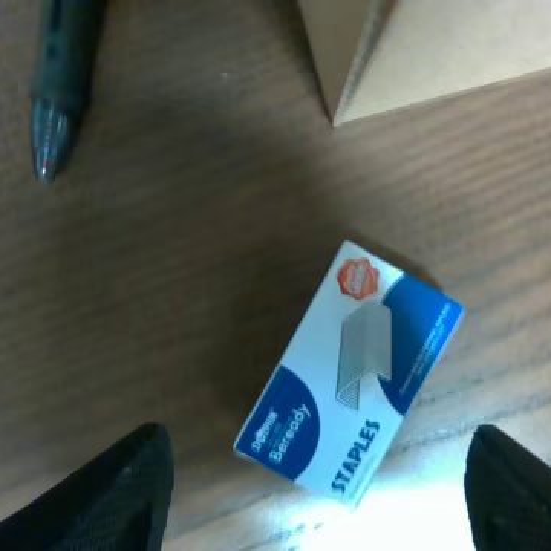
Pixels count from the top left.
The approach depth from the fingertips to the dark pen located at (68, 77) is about 4.6 cm.
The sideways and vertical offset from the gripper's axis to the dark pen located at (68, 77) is 5.4 cm to the left and 6.4 cm up.
